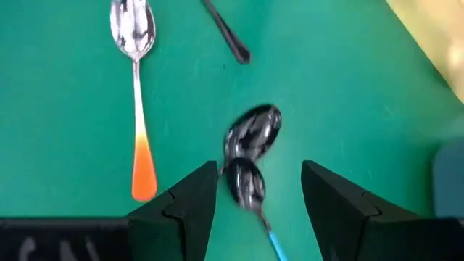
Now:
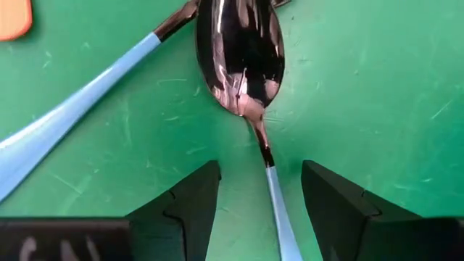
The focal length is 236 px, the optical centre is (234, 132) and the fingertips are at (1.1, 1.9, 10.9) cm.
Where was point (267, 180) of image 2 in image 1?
[270, 239]
